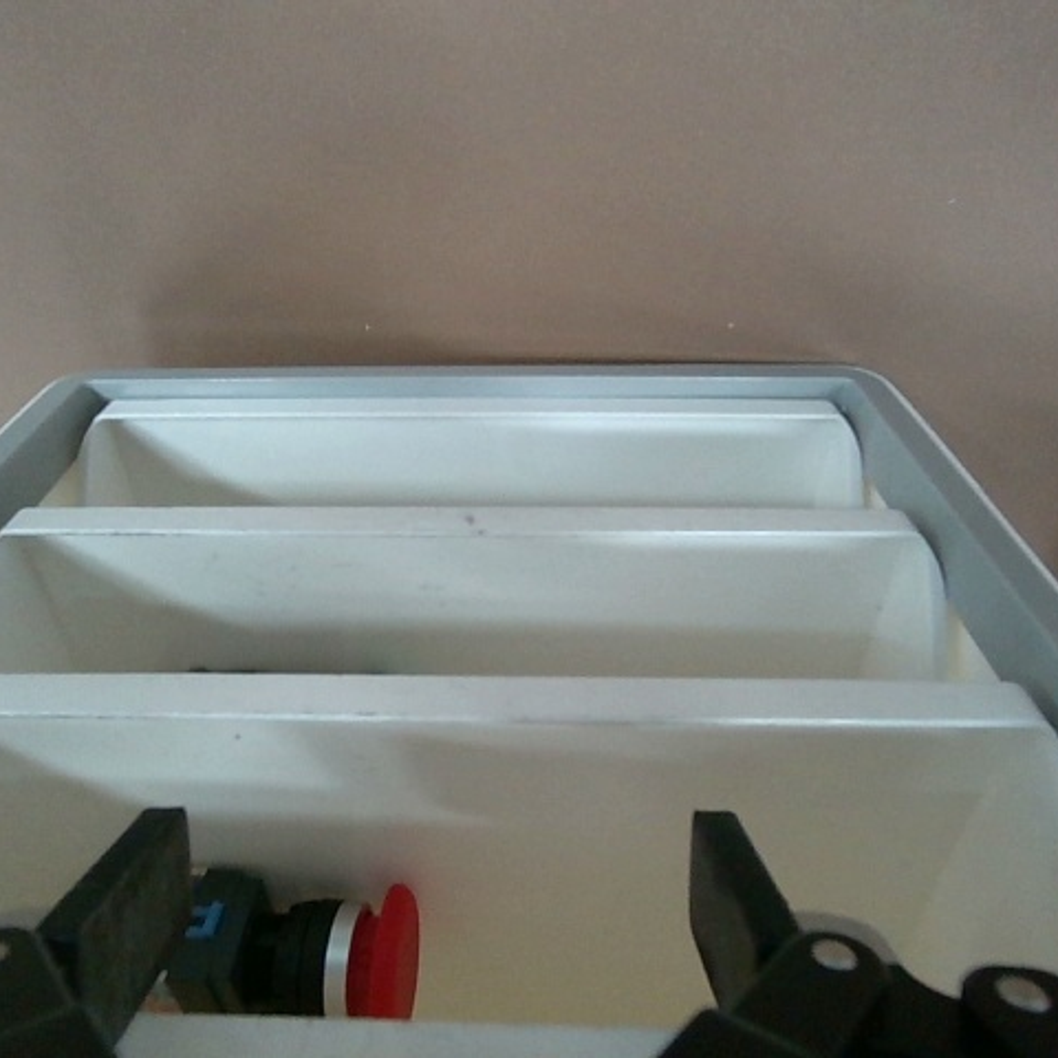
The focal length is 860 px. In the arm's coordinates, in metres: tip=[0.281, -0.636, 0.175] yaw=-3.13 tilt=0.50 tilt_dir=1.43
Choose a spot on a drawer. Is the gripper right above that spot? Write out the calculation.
Drawer: at (448, 772)
Where the gripper would land: (457, 756)
Gap right in the picture ~ -0.003 m
Gap up in the picture ~ -0.006 m
Picture right, in the arm's axes = (cos(yaw), sin(yaw)) = (cos(-3.13), sin(-3.13)) = (-1.000, -0.012)
Picture up, in the arm's axes = (-sin(yaw), cos(yaw)) = (0.012, -1.000)
Move = gap right * picture right + gap up * picture up = -0.003 * (-1.000, -0.012) + (-0.006) * (0.012, -1.000) = (0.003, 0.006) m
Target = tip + move = (0.281, -0.636) + (0.003, 0.006) = (0.284, -0.630) m
Length of the move = sqrt(0.003**2 + 0.006**2) = 0.007 m
Lined up (within 0.02 m)? 0.007 < 0.02, so yes
